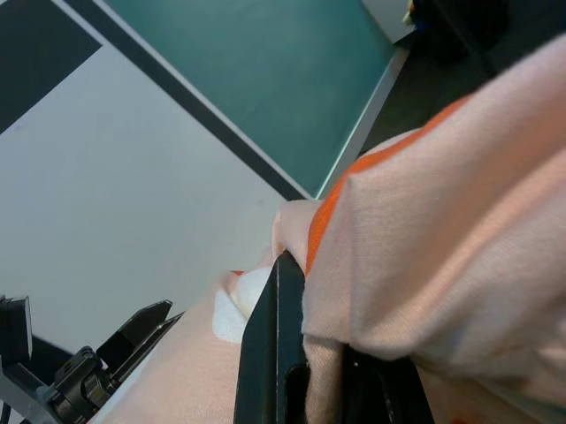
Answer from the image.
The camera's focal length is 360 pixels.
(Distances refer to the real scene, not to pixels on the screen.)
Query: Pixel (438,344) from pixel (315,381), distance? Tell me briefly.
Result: 23 millimeters
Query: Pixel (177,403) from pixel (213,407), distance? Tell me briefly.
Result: 12 millimeters
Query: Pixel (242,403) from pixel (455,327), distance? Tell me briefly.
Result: 41 millimeters
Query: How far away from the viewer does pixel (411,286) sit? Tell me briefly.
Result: Roughly 62 millimeters from the viewpoint.
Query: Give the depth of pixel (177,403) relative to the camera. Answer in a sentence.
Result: Its depth is about 100 millimeters.
